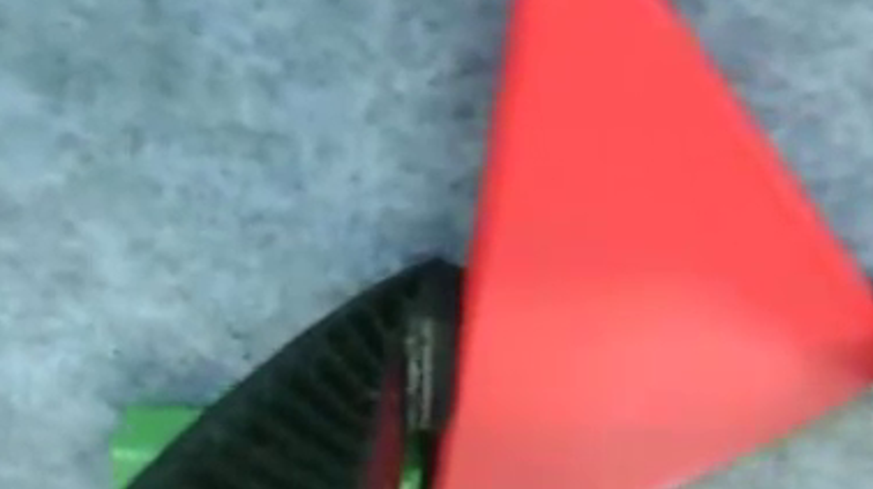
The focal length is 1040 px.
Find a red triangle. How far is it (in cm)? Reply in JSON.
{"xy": [668, 312], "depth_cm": 10.4}
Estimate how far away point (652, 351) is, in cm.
10.6
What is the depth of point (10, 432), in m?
0.13
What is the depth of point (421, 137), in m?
0.11
